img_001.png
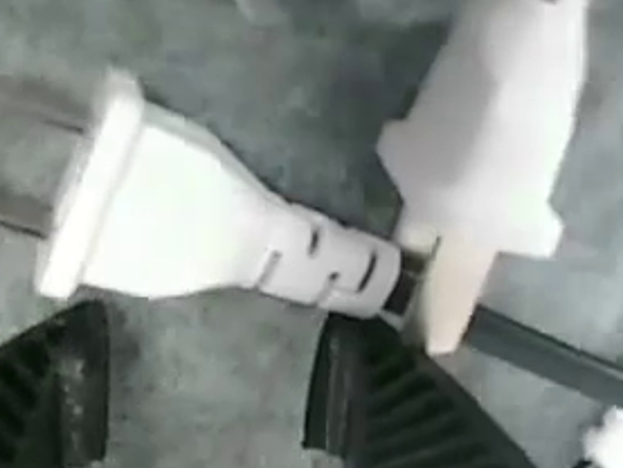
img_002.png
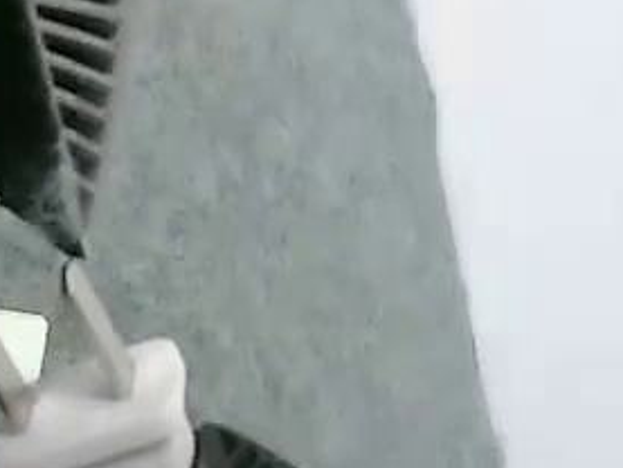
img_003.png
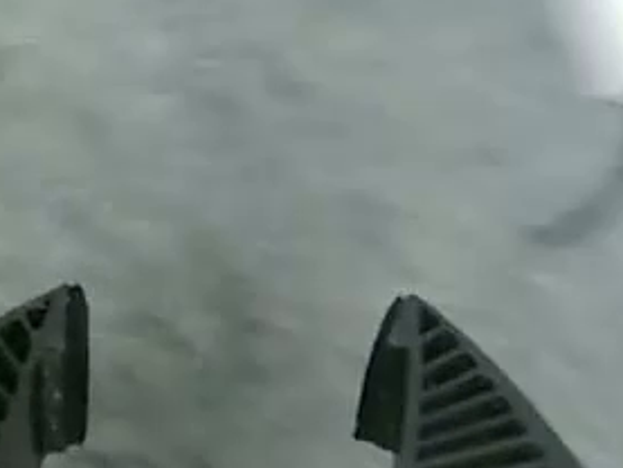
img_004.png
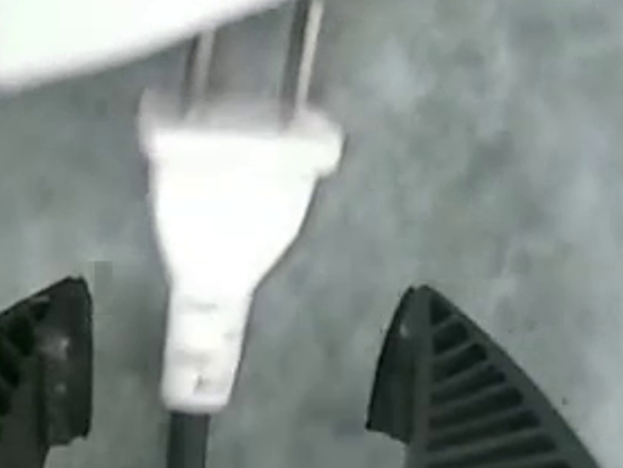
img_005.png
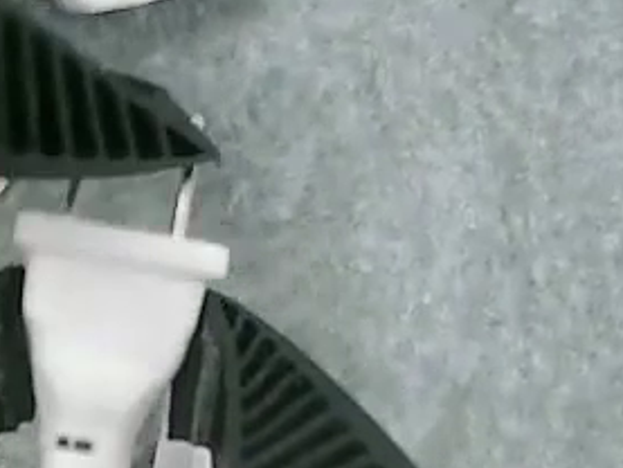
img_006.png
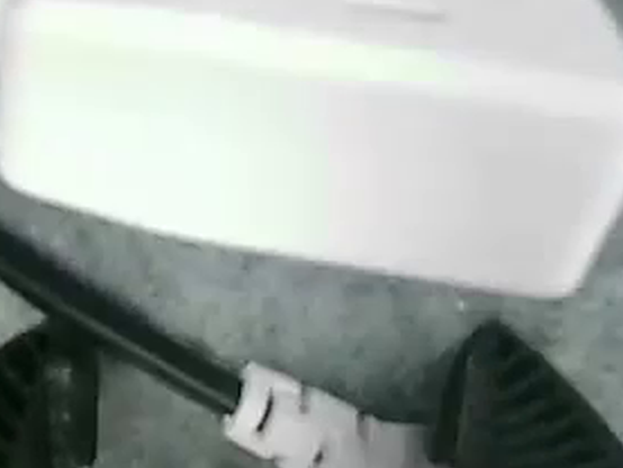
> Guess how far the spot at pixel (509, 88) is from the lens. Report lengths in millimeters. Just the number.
75
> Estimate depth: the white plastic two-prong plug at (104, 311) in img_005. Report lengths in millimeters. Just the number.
127
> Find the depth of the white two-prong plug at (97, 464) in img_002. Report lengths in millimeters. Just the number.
108
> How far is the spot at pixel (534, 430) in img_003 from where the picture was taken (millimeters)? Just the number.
104
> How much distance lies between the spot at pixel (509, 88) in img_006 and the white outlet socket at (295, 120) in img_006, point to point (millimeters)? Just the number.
15
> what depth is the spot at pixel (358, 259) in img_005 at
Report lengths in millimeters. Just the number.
284
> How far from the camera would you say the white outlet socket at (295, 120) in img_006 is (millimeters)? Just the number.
74
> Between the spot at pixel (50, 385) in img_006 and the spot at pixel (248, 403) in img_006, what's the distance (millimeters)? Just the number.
23
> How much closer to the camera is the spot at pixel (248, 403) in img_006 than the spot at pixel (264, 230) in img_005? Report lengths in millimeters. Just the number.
154
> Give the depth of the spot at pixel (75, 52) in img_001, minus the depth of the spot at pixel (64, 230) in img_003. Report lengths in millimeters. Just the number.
-158
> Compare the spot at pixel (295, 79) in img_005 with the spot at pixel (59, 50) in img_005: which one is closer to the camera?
spot at pixel (59, 50) in img_005
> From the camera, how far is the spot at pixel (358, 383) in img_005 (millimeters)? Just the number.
283
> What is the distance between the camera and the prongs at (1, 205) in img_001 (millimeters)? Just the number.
110
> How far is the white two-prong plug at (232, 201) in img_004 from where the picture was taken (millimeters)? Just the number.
122
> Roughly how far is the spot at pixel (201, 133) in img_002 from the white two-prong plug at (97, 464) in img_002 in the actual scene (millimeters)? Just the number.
201
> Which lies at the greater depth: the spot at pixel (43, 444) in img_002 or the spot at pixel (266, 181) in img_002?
spot at pixel (266, 181) in img_002
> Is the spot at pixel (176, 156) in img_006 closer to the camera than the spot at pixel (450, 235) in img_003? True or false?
true
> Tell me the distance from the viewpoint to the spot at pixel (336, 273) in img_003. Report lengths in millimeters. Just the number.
315
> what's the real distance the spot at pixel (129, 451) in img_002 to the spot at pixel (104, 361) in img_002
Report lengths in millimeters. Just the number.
10
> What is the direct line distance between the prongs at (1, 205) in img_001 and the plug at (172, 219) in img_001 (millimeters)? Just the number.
20
